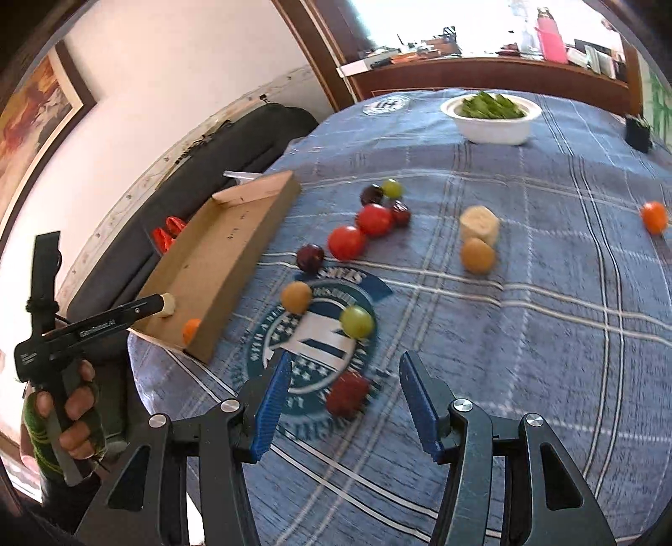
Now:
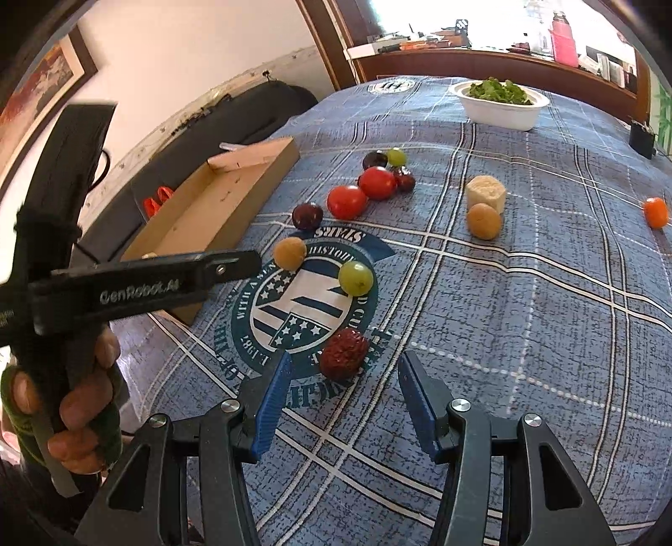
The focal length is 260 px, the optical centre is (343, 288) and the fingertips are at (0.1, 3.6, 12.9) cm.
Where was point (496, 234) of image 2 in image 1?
[489, 268]
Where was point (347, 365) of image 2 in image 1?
[351, 401]
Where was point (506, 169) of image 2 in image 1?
[501, 192]
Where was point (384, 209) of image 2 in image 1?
[382, 247]
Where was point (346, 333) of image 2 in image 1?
[350, 373]
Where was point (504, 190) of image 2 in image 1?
[497, 220]
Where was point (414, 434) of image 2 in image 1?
[410, 461]
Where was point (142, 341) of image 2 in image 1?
[163, 378]
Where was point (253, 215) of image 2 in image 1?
[260, 254]
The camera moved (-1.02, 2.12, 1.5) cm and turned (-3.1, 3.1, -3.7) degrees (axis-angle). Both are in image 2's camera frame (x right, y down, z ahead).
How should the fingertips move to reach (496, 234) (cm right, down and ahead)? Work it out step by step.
Match in image 1: (489, 268)
Lens distortion: too large to triangulate
Depth by eye ≈ 16.2 cm
Right of the camera ≈ 11.2 cm
Down from the camera ≈ -3.9 cm
From the fingertips = (right, down, depth) − fingertips = (11.2, -3.9, 16.2) − (0.1, 3.6, 12.9) = (11.1, -7.5, 3.3) cm
If I closed now, would that point be between the fingertips? no
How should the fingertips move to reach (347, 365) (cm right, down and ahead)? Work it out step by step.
Match in image 1: (351, 401)
Lens distortion: too large to triangulate
Depth by eye ≈ 13.5 cm
Right of the camera = (x − centre x) × depth / focal length = (347 − 343) × 13.5 / 260 = 0.2 cm
Down from the camera = (y − centre y) × depth / focal length = (365 − 288) × 13.5 / 260 = 4.0 cm
From the fingertips = (right, down, depth) − fingertips = (0.2, 4.0, 13.5) − (0.1, 3.6, 12.9) = (0.1, 0.4, 0.6) cm
If I closed now, would that point be between the fingertips? yes
